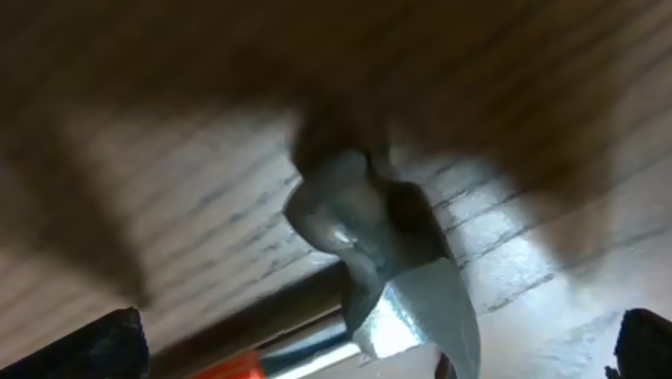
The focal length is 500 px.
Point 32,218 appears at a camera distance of 3.8 inches.
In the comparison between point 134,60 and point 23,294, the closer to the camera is point 134,60.
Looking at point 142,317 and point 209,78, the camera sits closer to point 209,78.
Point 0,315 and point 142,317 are 1.1 inches apart.
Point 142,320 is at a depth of 4.3 inches.
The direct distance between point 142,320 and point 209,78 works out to 2.3 inches.
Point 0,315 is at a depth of 4.3 inches.
